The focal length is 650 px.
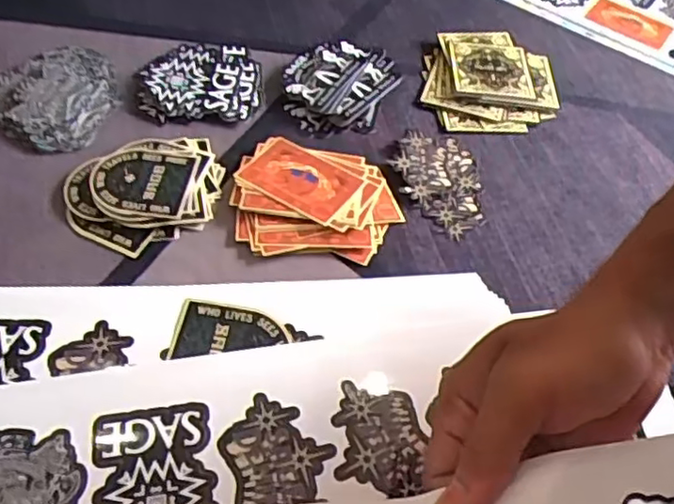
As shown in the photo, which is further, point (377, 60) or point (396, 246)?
point (377, 60)

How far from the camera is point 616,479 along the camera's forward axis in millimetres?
263

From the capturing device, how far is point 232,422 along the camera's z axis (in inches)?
13.29

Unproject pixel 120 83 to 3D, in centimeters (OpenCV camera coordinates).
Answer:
(-17.2, -13.4, 51.9)

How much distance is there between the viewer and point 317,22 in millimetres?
581

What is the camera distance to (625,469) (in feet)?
0.868

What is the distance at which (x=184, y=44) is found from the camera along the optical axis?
1.786 feet

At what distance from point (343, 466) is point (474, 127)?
0.994ft

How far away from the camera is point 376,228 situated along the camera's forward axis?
0.452m

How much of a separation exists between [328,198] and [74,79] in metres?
0.225

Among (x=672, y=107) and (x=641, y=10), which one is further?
(x=641, y=10)

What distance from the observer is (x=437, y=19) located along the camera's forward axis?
59.7 centimetres

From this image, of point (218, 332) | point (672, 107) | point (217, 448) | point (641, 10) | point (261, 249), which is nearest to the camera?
point (217, 448)

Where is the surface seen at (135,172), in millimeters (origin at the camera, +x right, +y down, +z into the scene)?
(-140, -55, 453)

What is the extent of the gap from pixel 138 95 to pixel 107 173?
89mm

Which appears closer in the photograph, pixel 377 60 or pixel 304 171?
pixel 304 171

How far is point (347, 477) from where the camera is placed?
12.91 inches

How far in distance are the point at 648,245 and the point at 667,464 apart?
0.299 feet

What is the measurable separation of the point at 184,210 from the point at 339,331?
0.461ft

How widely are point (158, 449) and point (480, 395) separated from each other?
16.1 cm

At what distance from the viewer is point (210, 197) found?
456 mm

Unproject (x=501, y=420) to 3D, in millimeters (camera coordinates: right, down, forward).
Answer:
(65, 67, 259)

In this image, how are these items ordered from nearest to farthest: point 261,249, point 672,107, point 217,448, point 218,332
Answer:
point 217,448 < point 218,332 < point 261,249 < point 672,107
